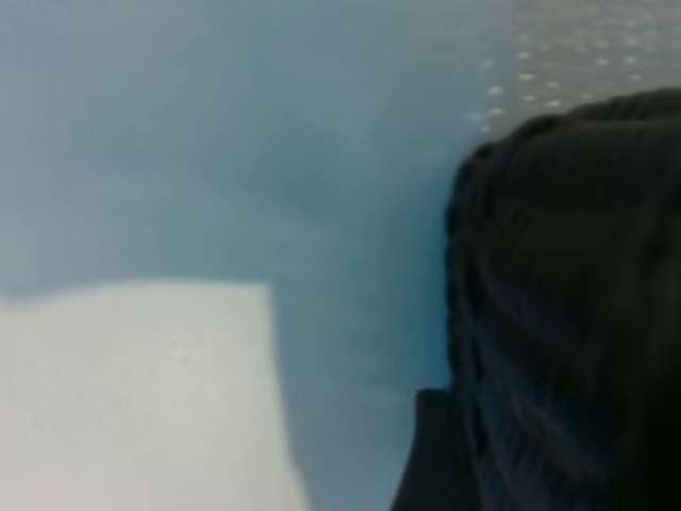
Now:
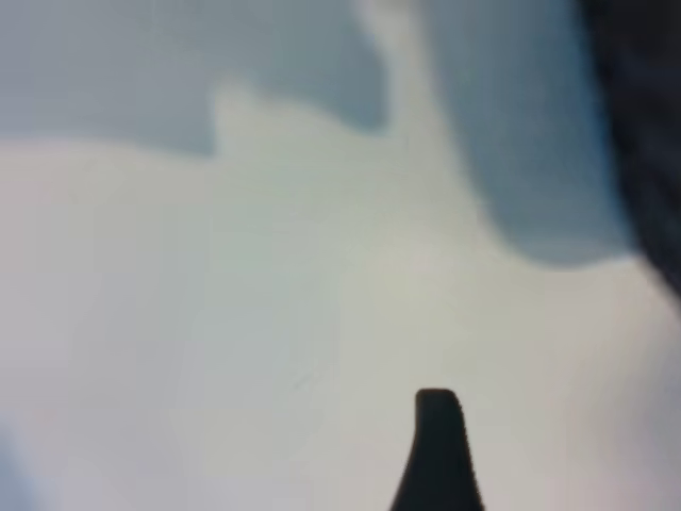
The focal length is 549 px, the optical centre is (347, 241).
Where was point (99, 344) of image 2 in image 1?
out of view
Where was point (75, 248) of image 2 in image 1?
out of view
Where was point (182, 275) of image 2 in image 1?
out of view
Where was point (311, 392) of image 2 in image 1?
out of view
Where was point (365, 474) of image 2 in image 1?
out of view
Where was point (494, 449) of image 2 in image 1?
out of view
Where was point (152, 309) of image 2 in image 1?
out of view
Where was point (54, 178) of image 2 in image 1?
out of view
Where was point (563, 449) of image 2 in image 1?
out of view
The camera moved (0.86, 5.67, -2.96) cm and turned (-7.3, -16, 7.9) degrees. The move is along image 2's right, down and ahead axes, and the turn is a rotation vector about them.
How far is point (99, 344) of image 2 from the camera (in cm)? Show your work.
In image 1: out of view, so can't triangulate
Depth by eye ~ 20.7 cm
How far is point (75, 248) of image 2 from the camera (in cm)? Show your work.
In image 1: out of view, so can't triangulate
Depth by eye ~ 19.3 cm
